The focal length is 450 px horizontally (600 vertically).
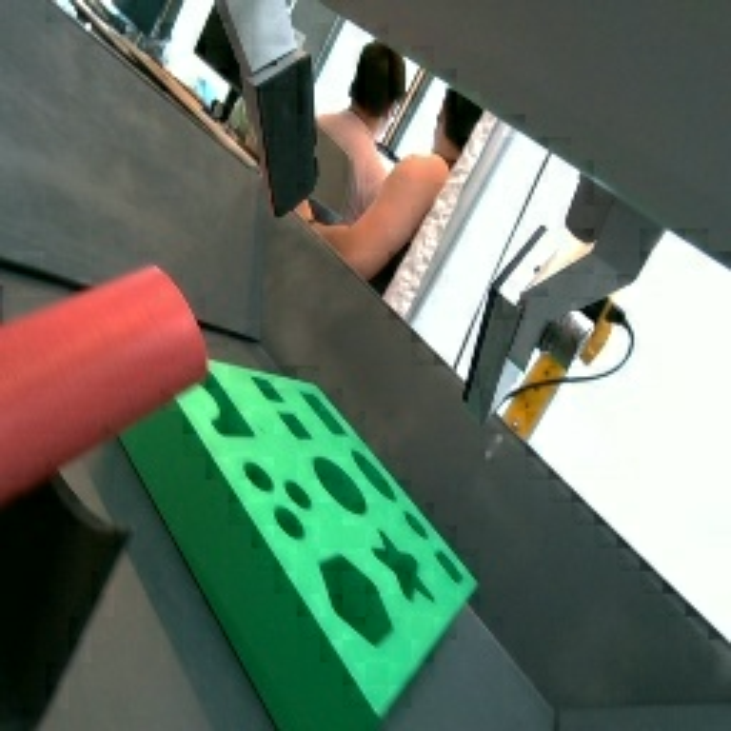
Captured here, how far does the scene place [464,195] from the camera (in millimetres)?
618

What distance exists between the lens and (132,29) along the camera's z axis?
3.370m

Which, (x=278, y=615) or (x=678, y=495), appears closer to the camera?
(x=278, y=615)

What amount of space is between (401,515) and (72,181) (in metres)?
0.380

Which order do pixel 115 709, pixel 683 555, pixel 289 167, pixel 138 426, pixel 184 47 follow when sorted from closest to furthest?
pixel 289 167
pixel 115 709
pixel 138 426
pixel 683 555
pixel 184 47

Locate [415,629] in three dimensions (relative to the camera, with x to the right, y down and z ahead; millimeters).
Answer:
(37, 125, 280)

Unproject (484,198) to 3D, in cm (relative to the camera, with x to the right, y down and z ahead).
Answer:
(18.1, -17.9, 63.5)

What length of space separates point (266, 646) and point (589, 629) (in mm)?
374

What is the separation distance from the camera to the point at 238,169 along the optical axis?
649 millimetres

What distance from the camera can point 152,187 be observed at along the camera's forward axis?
49.7 cm

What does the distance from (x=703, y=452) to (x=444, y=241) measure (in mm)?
412

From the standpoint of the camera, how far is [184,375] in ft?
0.593

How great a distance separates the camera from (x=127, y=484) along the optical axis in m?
0.281

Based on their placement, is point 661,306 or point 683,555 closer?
point 683,555

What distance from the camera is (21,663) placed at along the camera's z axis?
0.534 feet

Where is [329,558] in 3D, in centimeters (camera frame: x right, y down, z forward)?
(-1.7, 8.9, 27.4)

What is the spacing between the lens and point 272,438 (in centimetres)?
33.7

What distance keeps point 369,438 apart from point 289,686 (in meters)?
0.348

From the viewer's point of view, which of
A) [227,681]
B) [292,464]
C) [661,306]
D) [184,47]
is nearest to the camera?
[227,681]

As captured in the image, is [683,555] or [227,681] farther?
[683,555]

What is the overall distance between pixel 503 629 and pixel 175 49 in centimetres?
464.4

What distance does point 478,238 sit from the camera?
2.113 ft

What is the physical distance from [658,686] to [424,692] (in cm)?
26.4
